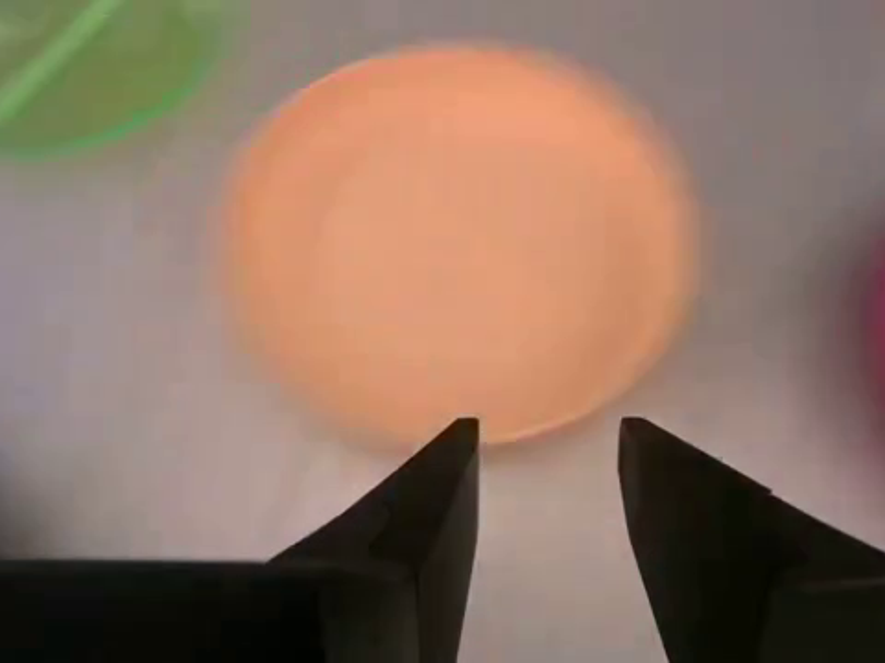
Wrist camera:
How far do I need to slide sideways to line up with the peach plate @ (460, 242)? 2.5 cm left
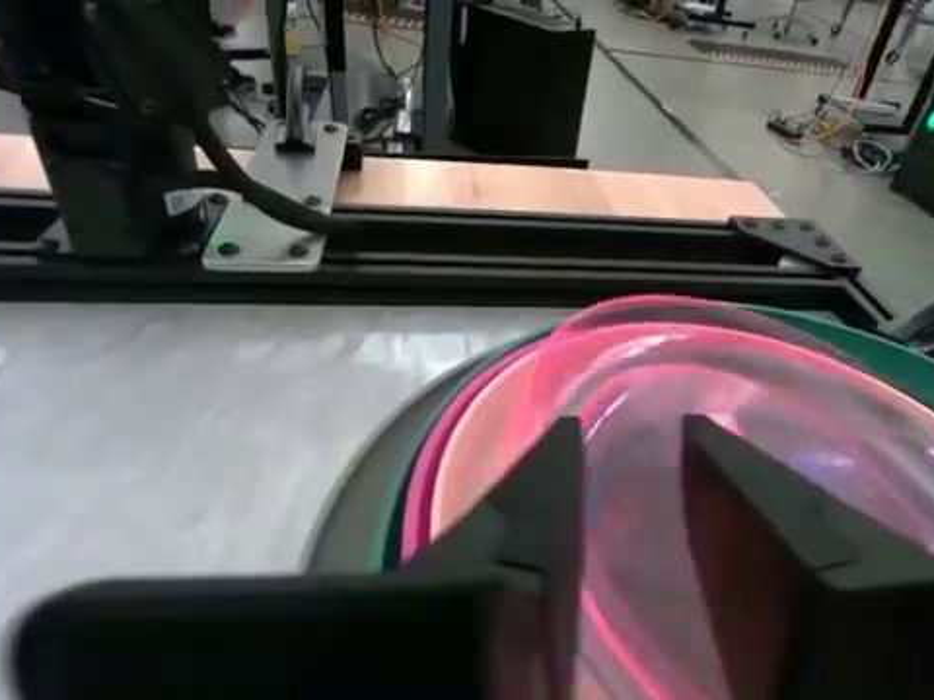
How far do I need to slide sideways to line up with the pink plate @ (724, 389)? 4.2 cm right
